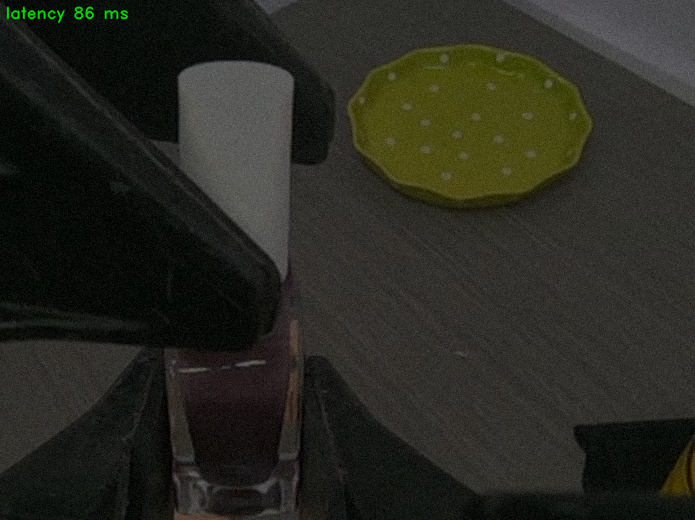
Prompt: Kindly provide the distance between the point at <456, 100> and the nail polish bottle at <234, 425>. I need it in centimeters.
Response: 63.2

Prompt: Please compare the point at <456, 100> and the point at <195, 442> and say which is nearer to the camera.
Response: point at <195, 442>

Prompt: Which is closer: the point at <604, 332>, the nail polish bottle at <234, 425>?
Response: nail polish bottle at <234, 425>

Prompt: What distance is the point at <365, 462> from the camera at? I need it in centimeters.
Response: 9.1

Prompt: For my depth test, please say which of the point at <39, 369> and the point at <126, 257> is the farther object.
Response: point at <39, 369>

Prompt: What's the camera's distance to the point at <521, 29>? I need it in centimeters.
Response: 79.0

